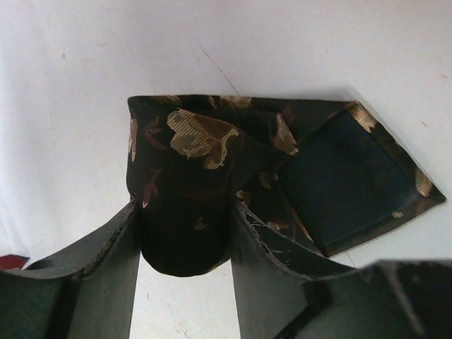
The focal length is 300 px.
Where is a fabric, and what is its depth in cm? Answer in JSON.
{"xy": [299, 157], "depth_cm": 15.8}
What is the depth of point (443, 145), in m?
0.131
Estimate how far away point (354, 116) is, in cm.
14.4
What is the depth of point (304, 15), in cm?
16.3
